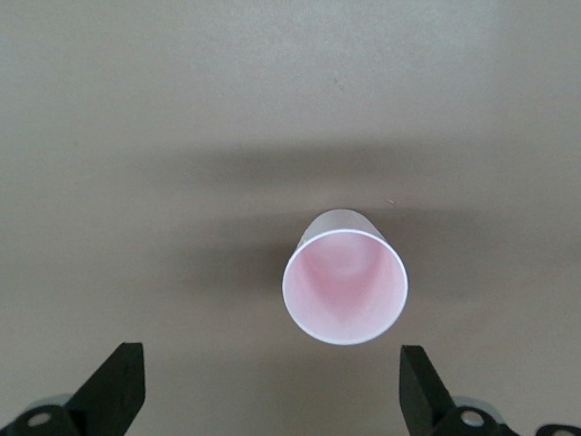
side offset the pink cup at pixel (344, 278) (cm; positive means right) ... +4.4
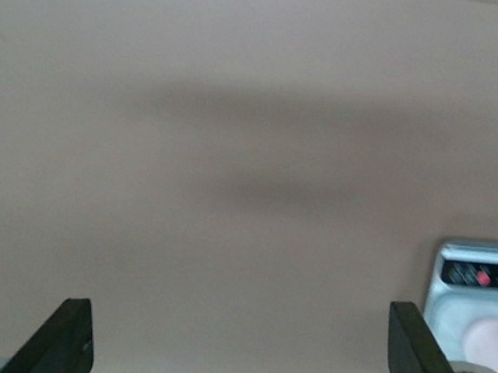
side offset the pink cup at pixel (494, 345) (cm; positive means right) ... +22.2
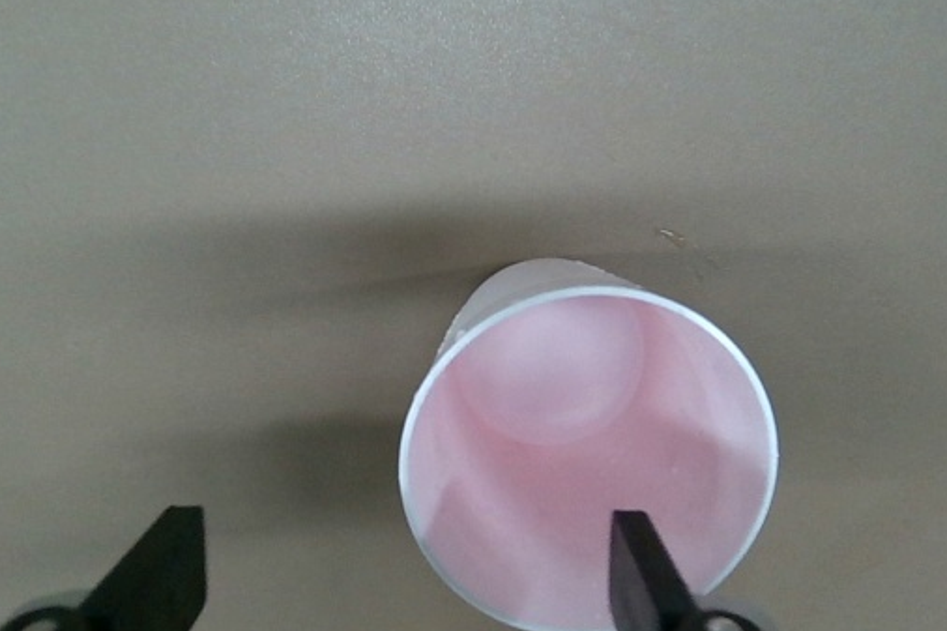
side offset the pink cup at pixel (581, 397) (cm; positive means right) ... +4.9
